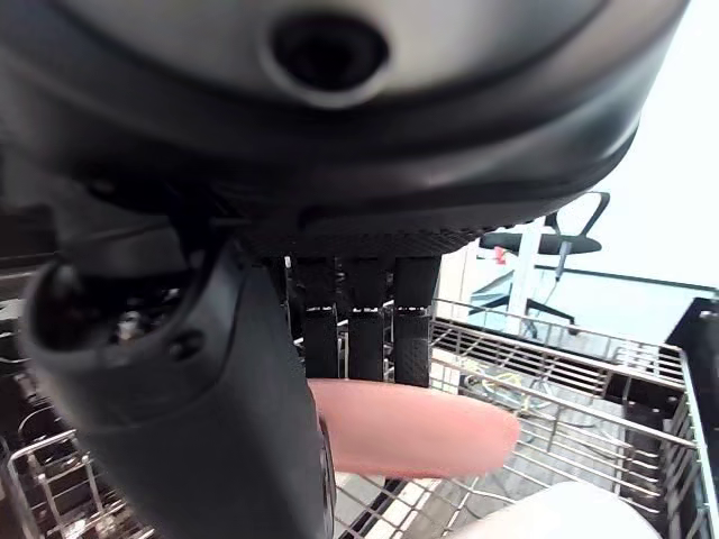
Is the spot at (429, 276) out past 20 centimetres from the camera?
nope
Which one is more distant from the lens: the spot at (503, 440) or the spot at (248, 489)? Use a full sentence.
Depth comparison of the spot at (503, 440) and the spot at (248, 489): the farther is the spot at (503, 440).
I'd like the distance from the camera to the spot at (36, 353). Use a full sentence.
The image puts the spot at (36, 353) at a depth of 4.7 centimetres.
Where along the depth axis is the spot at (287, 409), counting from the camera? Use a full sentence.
The camera sees the spot at (287, 409) at a depth of 7.4 centimetres.
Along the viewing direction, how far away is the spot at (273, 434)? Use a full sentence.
The z-distance from the camera to the spot at (273, 434) is 6.9 centimetres.
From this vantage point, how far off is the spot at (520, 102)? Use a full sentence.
From where the picture was taken, the spot at (520, 102) is about 4.9 centimetres away.
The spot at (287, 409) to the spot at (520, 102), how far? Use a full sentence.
The distance separating the spot at (287, 409) and the spot at (520, 102) is roughly 7.1 centimetres.
